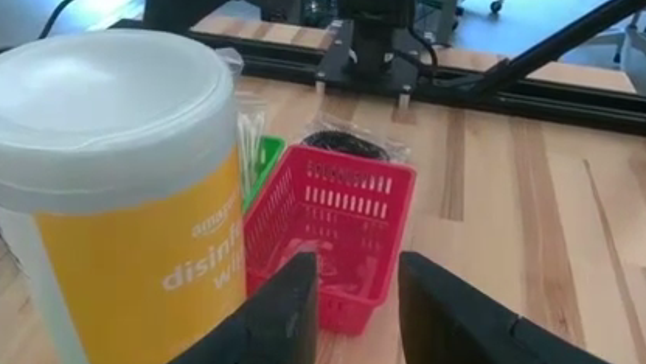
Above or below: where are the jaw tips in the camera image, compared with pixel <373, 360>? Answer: Above.
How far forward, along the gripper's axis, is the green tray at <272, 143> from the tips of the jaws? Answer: About 345 millimetres.
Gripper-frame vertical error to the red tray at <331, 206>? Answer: 121 millimetres down.
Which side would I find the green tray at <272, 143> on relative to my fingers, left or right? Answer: Left.
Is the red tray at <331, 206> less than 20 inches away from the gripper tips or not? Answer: Yes.
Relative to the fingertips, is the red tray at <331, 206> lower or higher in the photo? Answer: Higher.
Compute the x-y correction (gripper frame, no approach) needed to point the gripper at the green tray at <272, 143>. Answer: 53 millimetres to the left, 64 millimetres down.
